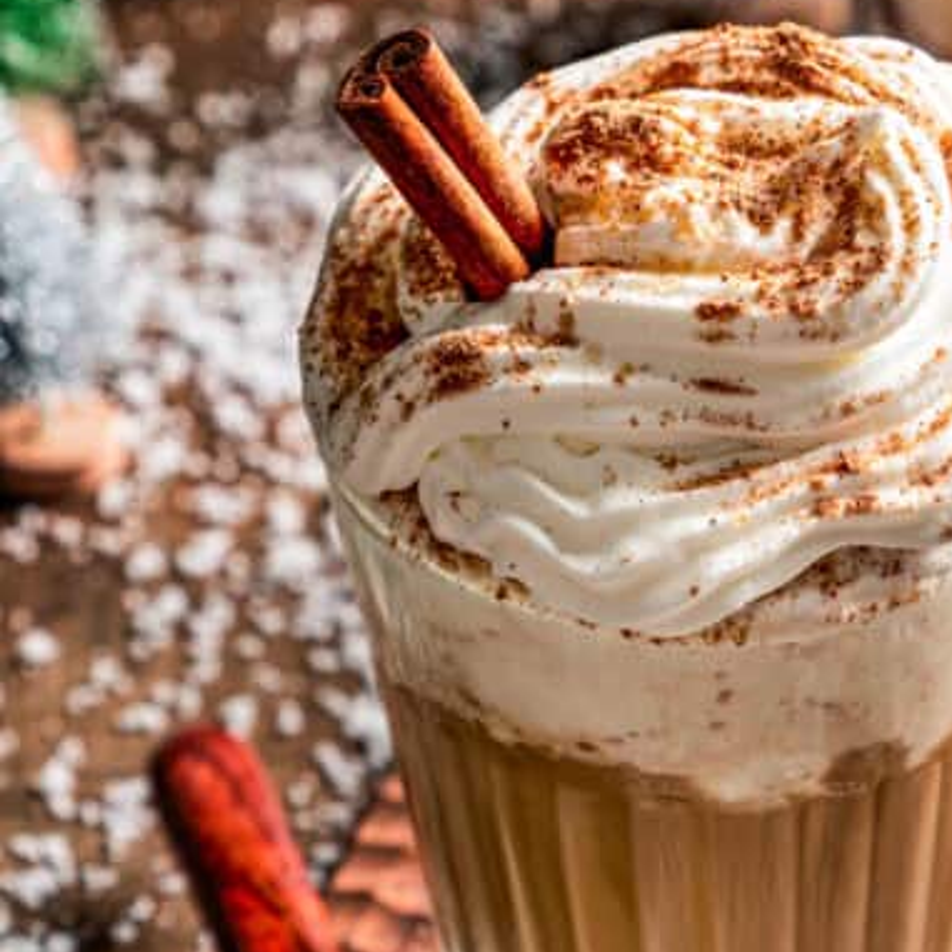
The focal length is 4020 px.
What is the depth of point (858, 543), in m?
0.424
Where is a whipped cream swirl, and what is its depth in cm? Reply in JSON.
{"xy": [740, 336], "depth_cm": 42.4}
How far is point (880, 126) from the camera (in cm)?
43.7
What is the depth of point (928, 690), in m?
0.442
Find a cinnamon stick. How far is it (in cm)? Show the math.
Position in the image: (438, 173)
Edges: (358, 61), (513, 283)
Size in pixels = sqrt((513 - 358)^2 + (283 - 61)^2) = 271 px
Actual size: about 2.8 cm
Depth = focal length * actual size / size in pixels = 4020 * 2.8 / 271 = 41.5 cm
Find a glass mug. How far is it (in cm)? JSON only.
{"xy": [800, 818], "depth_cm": 45.4}
